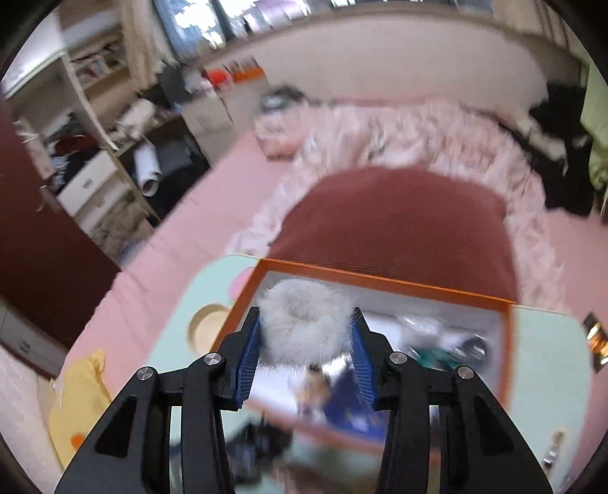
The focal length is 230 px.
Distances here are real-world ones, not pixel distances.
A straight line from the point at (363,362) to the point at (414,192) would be 25.1 cm long.
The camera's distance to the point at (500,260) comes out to 20.9 cm.
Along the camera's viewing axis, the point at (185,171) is 140.4 cm out.
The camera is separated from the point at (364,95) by 101.9 cm.
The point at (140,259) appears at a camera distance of 73.5 cm.
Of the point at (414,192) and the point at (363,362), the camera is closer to the point at (363,362).
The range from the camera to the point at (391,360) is 7.4 cm.
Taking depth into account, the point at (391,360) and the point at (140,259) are 92.3 cm apart.
